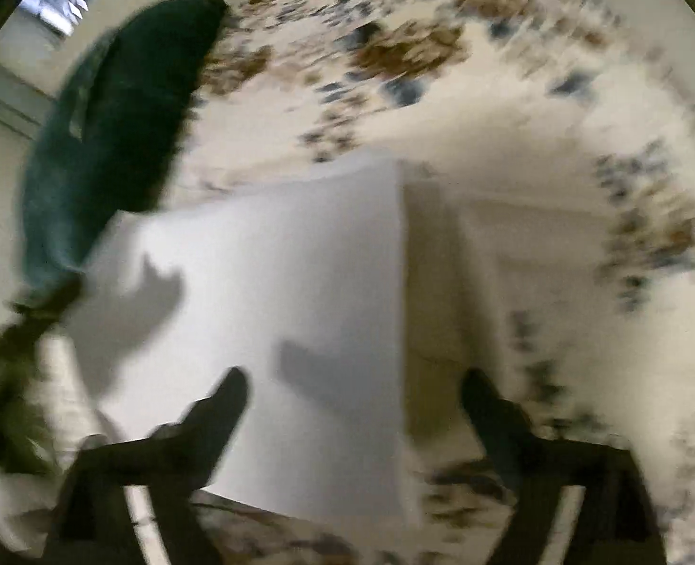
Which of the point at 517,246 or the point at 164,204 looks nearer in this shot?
the point at 517,246

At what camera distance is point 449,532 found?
0.234m

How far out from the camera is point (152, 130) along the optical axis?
0.446 m

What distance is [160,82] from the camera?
445 mm

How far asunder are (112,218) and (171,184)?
139 millimetres

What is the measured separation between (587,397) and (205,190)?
24.59 inches

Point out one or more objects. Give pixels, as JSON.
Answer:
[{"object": "white cloth", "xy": [270, 323]}]

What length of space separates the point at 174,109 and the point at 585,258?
787 mm

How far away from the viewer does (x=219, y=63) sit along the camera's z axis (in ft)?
1.767

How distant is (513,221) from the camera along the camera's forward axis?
1.003 ft

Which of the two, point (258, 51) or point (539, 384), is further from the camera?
point (258, 51)

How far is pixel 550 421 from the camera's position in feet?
0.764

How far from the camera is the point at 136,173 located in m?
0.433

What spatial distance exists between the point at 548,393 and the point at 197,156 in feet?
2.183

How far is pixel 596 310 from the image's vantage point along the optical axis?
9.73 inches

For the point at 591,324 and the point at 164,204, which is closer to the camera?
the point at 591,324

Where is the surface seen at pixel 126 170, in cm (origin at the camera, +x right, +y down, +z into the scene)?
(-43.7, -22.4, 42.0)

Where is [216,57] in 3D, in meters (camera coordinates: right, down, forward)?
(-0.351, -0.602, 0.545)
